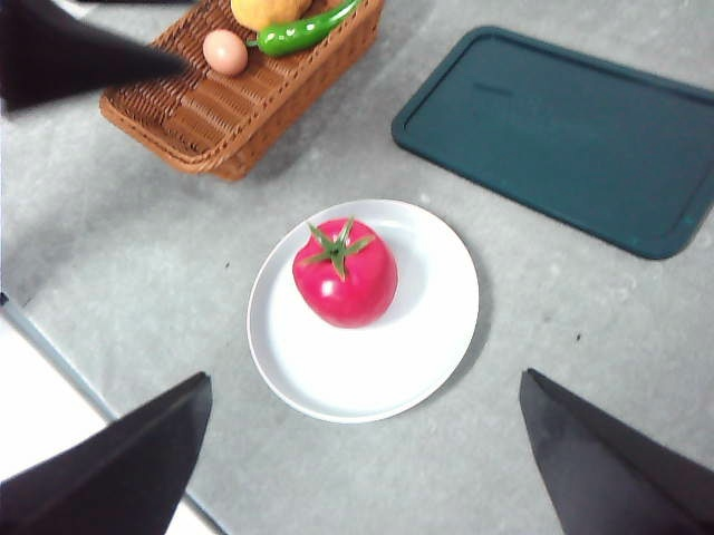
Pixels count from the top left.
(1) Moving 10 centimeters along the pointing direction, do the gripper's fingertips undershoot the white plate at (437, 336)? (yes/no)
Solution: Yes
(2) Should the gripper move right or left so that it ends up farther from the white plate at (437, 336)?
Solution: Left
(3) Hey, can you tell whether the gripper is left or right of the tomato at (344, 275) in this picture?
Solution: Right
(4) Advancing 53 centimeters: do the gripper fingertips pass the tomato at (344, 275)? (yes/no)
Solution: Yes
